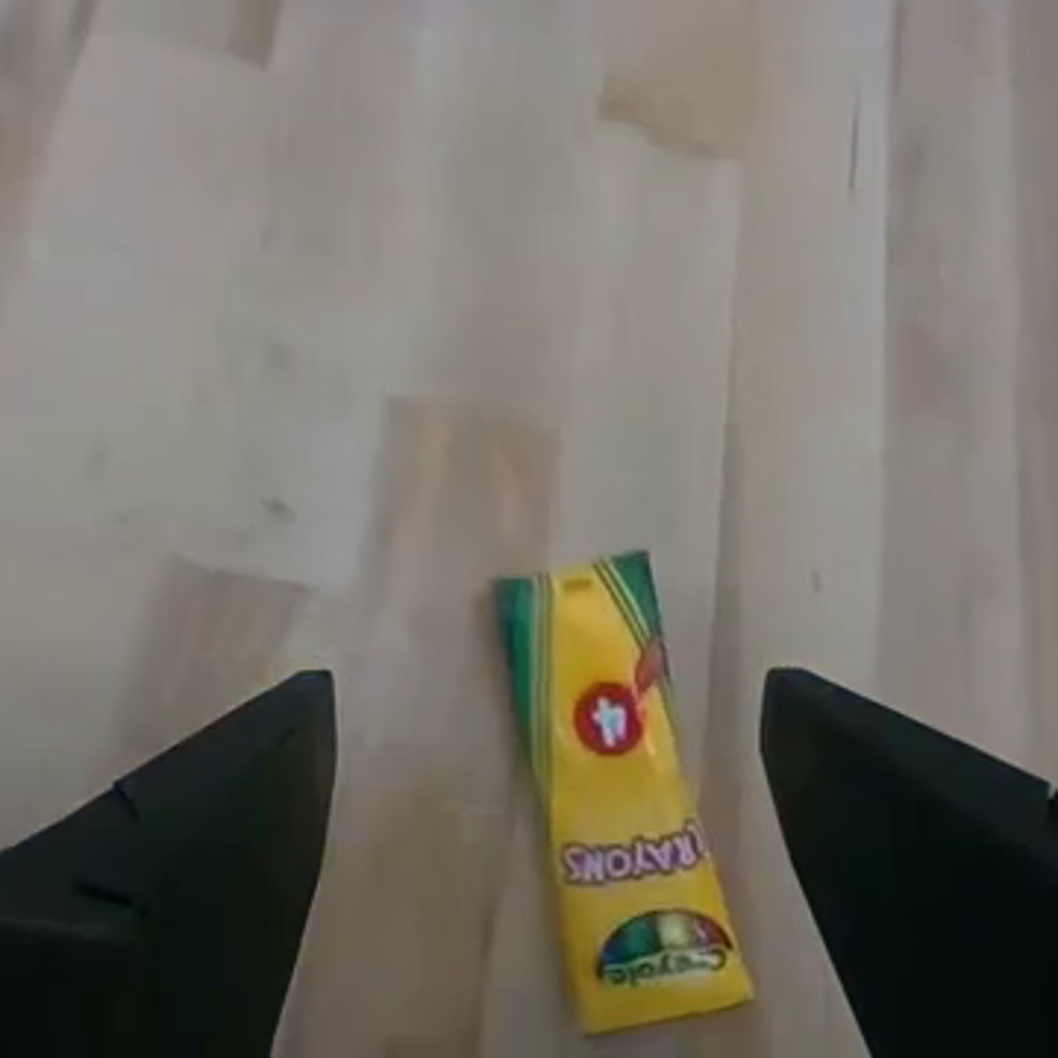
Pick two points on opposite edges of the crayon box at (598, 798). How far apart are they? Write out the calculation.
Physical span ≈ 3.0 cm
Edges: (541, 811), (684, 779)
Span in pixels = √((684 − 541)² + (811 − 779)²) = 147 px
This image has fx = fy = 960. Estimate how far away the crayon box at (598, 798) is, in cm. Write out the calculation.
Distance = focal length × physical span ÷ span in pixels = 960 × 3.0 ÷ 147 = 19.6 cm
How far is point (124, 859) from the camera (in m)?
0.062
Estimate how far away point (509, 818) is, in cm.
21.0
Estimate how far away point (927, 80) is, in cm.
29.1
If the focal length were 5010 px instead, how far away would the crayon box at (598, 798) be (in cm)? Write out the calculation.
Distance = focal length × physical span ÷ span in pixels = 5010 × 3.0 ÷ 147 = 102.2 cm
